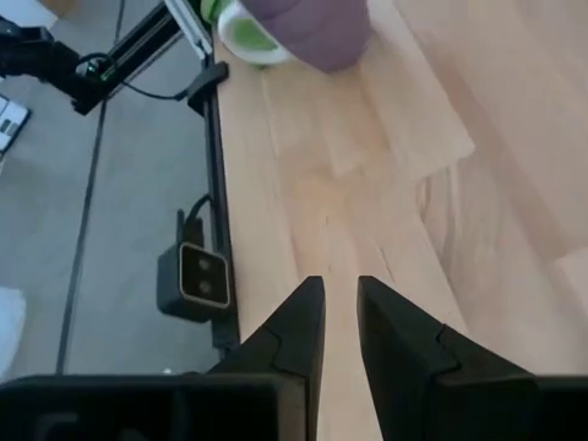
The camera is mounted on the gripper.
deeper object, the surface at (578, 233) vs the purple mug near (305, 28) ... purple mug near (305, 28)
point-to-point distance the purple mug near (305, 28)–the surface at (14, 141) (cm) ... 453.1
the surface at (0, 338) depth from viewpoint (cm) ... 214.9
